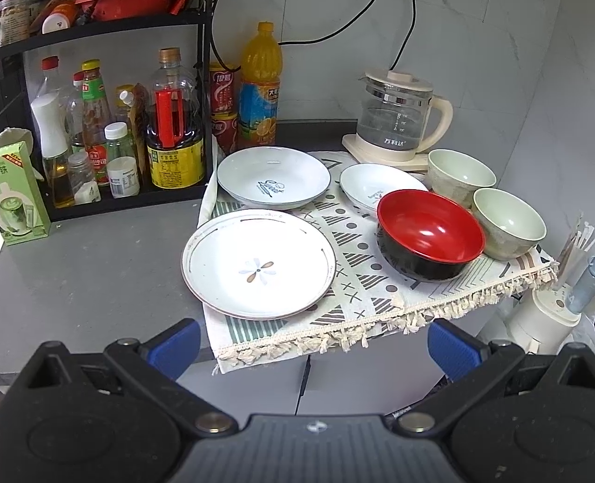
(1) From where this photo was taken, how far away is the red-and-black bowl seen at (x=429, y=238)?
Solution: roughly 530mm
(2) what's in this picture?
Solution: a gripper is facing a kitchen counter with plates and bowls on a patterned, tasseled cloth, plus a glass kettle and a black rack of bottles and jars.
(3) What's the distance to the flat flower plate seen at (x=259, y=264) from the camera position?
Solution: roughly 477mm
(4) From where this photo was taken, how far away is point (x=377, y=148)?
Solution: roughly 711mm
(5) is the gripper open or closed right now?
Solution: it's open, with a wide gap between the two blue-padded fingers.
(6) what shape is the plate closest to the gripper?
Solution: it's round.
